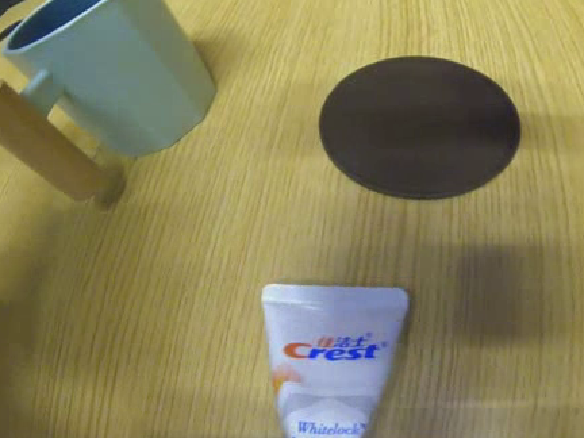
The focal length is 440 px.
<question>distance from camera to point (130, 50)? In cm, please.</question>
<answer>About 17.7 cm</answer>
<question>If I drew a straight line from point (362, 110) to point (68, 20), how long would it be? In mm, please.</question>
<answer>About 180 mm</answer>
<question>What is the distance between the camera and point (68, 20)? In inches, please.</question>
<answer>About 8.1 in</answer>
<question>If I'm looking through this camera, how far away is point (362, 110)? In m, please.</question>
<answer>About 0.205 m</answer>
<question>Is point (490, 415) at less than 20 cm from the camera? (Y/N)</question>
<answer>Y</answer>
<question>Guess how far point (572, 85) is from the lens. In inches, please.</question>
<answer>About 7.4 in</answer>
